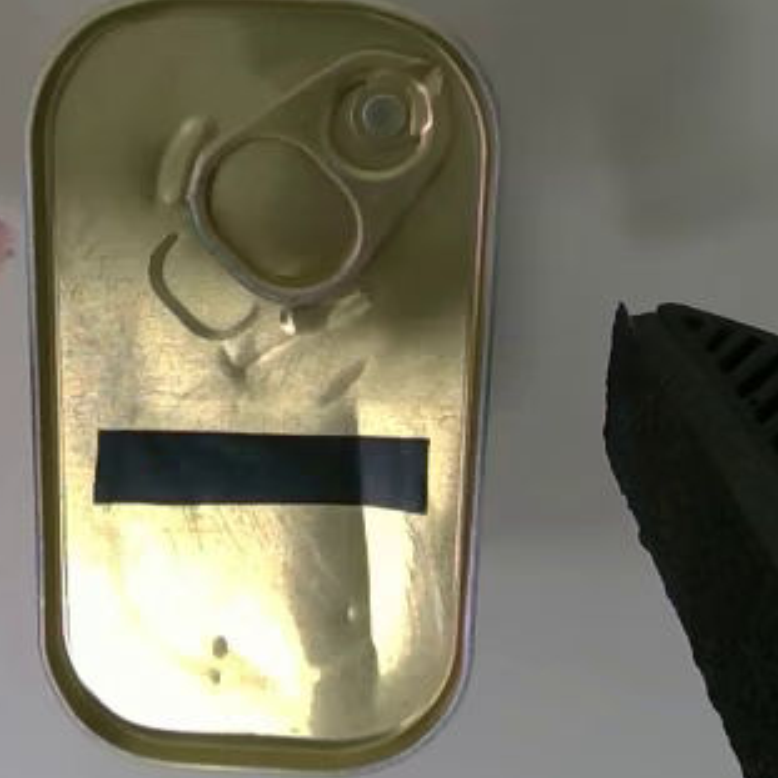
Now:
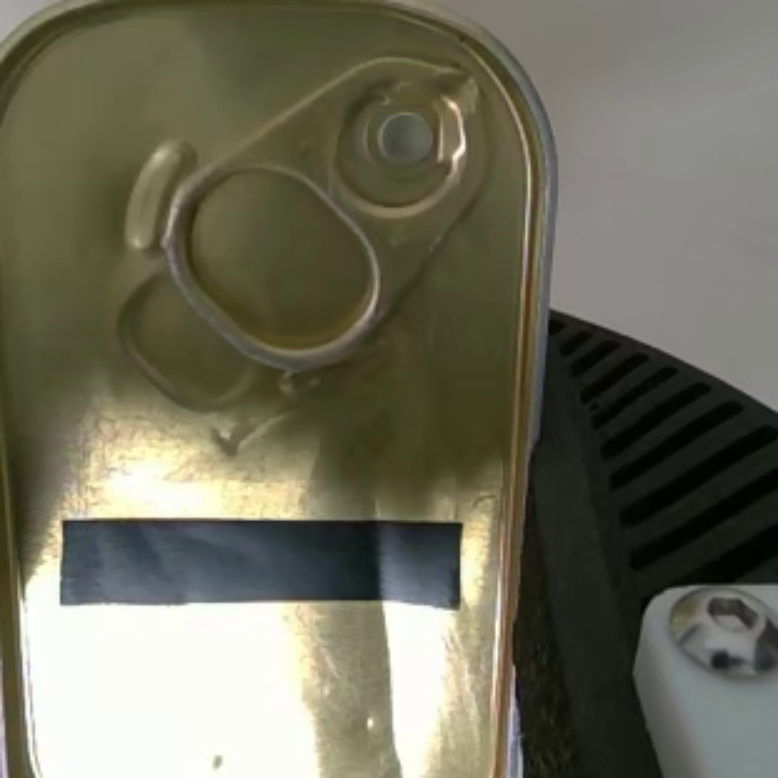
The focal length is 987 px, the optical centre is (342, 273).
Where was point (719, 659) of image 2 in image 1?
on the gripper
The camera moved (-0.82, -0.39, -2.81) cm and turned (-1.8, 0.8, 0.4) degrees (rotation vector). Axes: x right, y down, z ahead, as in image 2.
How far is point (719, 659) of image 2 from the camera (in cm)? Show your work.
In image 1: it moves with the camera, so can't triangulate
Estimated depth ≈ 6.1 cm
